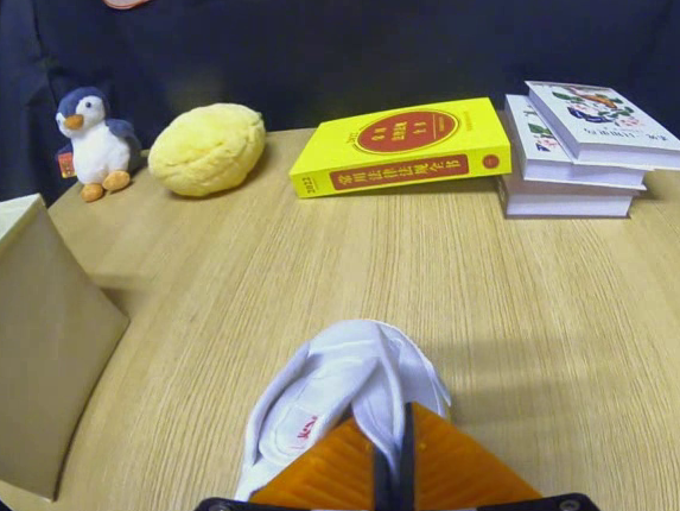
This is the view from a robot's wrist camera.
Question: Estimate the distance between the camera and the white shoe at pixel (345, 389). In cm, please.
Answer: Approximately 14.4 centimetres.

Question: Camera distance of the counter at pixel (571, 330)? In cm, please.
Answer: Approximately 26.9 centimetres.

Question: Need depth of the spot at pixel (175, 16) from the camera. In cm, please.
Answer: Approximately 61.3 centimetres.

